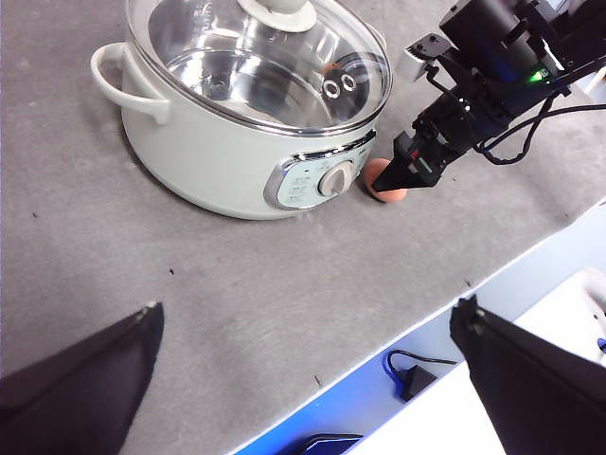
<question>Which side of the frame, right or left, would you cut away to lose the egg at column 375, row 166 while keeping the lid?
1. left
2. right</question>
<answer>2</answer>
<question>If the arm is centered on the egg at column 375, row 166 and needs to be centered on the lid, does it move left or right in the camera view?
1. right
2. left</question>
<answer>2</answer>
<question>With pixel rows counted downward from the top edge, which has the larger row number, the egg at column 375, row 166 or the lid?
1. the lid
2. the egg</question>
<answer>2</answer>
<question>If paint floods the photo upward from the bottom, does the egg at column 375, row 166 stay clear of it longer than the lid?
1. no
2. yes</question>
<answer>1</answer>
